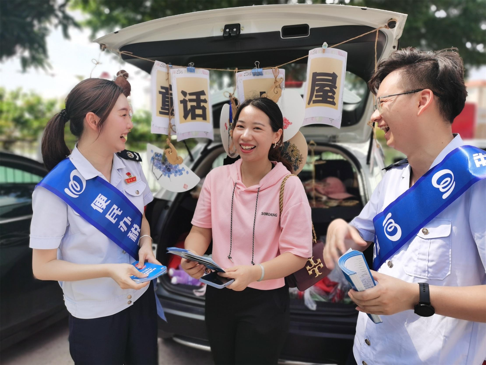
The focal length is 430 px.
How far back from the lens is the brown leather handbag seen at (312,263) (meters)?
I'd say 1.455 m.
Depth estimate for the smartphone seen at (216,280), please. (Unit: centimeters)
It's 131.2 cm away.
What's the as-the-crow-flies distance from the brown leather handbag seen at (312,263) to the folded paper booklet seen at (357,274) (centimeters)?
Estimated: 41.5 cm.
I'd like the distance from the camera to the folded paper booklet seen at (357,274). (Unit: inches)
Roughly 41.2 in.
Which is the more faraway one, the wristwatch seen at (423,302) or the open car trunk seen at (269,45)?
My answer is the open car trunk.
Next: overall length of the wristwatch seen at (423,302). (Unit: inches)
It's 3.3 in long.
